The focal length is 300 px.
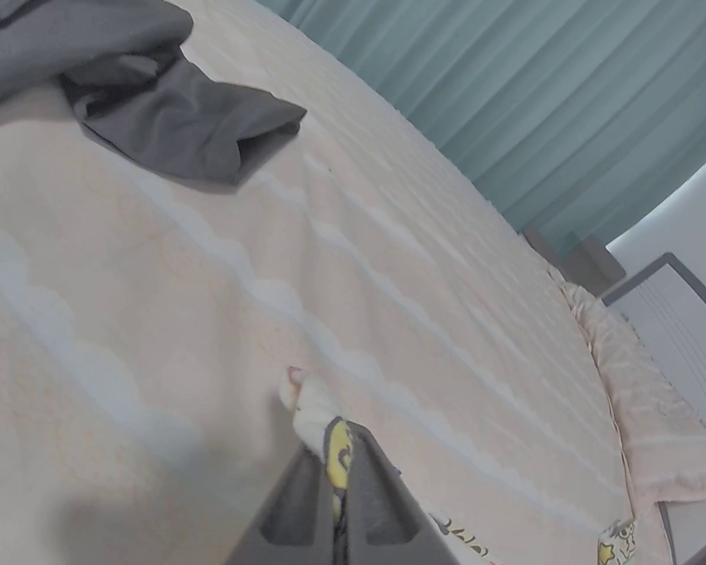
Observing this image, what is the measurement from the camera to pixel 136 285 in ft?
0.318

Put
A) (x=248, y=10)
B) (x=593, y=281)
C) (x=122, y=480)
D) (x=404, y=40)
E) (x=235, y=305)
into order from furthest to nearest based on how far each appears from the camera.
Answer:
(x=593, y=281) → (x=404, y=40) → (x=248, y=10) → (x=235, y=305) → (x=122, y=480)

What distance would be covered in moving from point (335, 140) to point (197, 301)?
267 millimetres

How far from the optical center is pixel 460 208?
536 mm

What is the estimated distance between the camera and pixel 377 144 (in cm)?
42.6

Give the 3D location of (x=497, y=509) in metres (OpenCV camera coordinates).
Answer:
(0.089, 0.138, 0.150)

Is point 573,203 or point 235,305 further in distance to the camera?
point 573,203

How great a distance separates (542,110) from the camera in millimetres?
1009

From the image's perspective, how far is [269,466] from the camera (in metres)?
0.094

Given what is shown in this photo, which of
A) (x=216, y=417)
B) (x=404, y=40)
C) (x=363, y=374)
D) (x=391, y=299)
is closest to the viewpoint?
(x=216, y=417)

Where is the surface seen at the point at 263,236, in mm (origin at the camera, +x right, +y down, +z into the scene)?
(-48, -25, 157)

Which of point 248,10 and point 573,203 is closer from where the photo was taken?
point 248,10

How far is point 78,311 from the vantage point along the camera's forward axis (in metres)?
0.078

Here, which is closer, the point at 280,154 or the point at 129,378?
the point at 129,378

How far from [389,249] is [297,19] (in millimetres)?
1297

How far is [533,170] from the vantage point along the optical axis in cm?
116.1

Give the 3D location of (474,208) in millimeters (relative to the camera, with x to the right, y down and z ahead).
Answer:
(273, -163, 646)

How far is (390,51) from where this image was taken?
39.52 inches

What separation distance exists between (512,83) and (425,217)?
3.553ft

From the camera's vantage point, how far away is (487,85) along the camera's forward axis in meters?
1.008

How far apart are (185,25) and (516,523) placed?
1.321 feet

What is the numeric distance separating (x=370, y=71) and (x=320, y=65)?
2.076 ft

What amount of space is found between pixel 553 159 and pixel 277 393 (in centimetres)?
145.4
